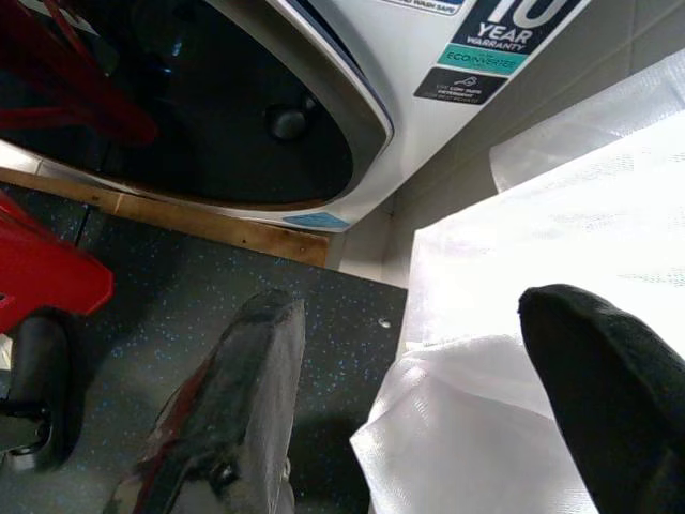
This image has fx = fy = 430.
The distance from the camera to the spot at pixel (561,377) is 8.8 centimetres.
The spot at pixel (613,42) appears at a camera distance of 32.4 centimetres.
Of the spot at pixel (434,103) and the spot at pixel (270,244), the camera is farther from the spot at pixel (270,244).
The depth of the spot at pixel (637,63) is 30.1 centimetres.
